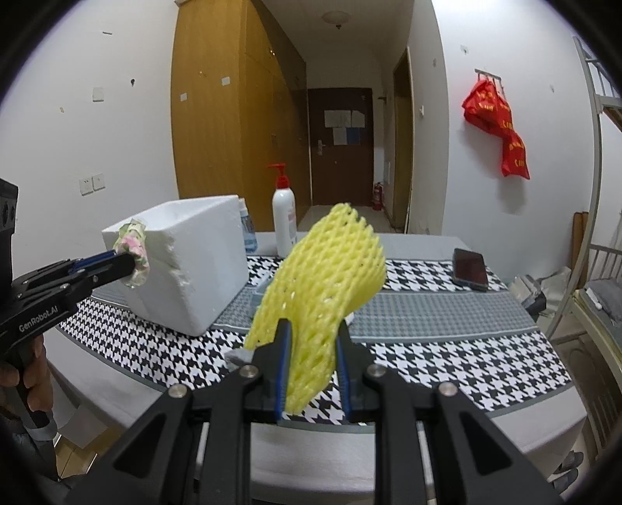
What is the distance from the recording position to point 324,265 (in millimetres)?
125

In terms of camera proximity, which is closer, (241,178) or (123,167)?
(123,167)

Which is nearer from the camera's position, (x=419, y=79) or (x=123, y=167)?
(x=123, y=167)

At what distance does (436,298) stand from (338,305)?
0.322 m

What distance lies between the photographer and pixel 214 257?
0.322 m

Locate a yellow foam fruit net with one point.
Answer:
(326, 287)

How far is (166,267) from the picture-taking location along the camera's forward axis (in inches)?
9.81

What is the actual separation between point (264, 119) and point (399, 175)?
1723 mm

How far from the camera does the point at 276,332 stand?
0.106 meters

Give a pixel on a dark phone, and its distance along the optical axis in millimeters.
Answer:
(469, 267), 416 millimeters

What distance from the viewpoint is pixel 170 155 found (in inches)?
55.54

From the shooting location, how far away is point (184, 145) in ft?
4.591

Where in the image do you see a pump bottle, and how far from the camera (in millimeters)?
[283, 221], 484 millimeters

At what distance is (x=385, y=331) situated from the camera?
0.304 m

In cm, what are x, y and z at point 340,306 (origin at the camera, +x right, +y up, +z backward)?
(1.3, -2.0, -10.9)

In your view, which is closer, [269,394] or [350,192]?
[269,394]

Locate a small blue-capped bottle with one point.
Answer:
(248, 232)

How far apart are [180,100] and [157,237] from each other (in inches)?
68.03

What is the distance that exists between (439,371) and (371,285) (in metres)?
0.195

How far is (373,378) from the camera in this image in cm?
7.4

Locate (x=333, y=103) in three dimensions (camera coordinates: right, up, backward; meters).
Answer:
(0.357, 2.610, -3.204)

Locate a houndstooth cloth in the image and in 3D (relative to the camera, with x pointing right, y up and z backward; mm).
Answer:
[446,361], at (167, -120, -242)
